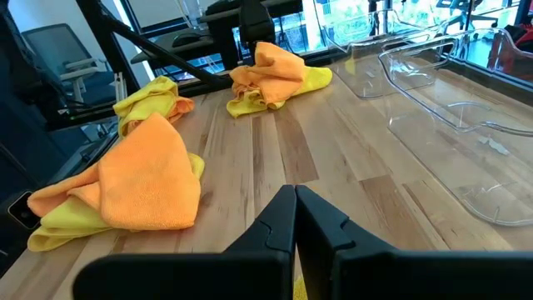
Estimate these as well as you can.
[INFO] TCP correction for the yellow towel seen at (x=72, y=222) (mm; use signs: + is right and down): -263, 148
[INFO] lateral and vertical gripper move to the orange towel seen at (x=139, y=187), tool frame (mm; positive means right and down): -179, 108
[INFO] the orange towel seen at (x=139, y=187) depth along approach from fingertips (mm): 209
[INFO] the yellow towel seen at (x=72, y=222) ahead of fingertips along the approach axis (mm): 190
